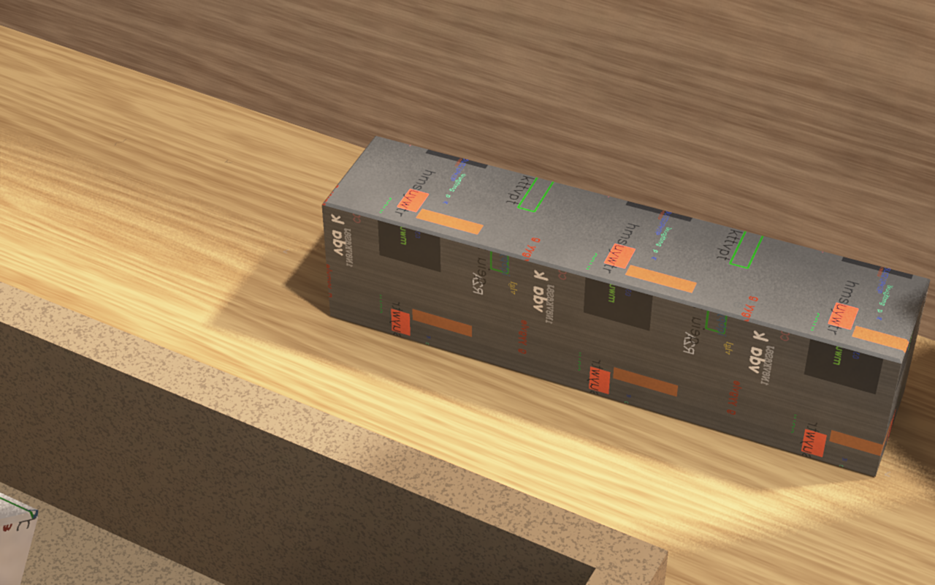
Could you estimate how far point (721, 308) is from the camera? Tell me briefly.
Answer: That's 49.4 cm.
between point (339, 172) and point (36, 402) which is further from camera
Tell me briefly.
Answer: I think point (339, 172).
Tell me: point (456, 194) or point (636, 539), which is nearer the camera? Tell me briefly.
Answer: Point (636, 539) is in front.
